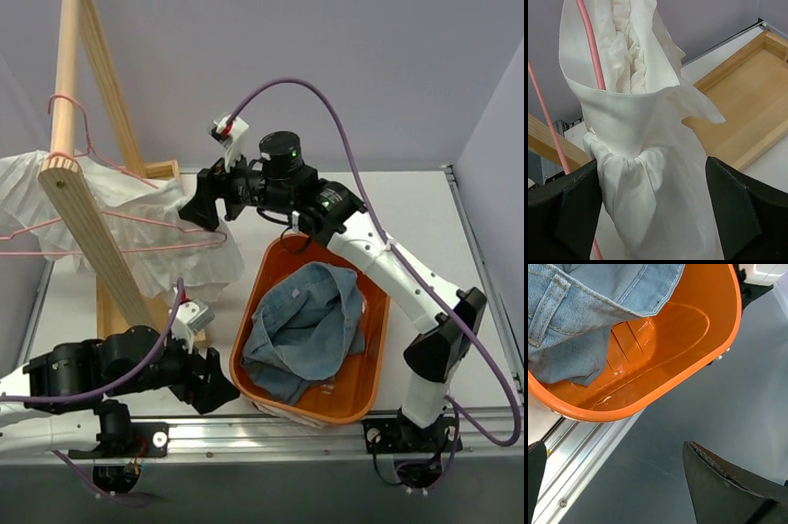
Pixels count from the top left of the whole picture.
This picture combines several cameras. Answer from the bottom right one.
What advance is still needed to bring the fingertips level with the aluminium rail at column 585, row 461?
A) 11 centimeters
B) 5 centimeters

A

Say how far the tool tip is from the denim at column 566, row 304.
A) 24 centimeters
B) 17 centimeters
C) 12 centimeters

C

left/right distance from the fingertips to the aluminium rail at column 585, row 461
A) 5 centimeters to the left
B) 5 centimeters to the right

A

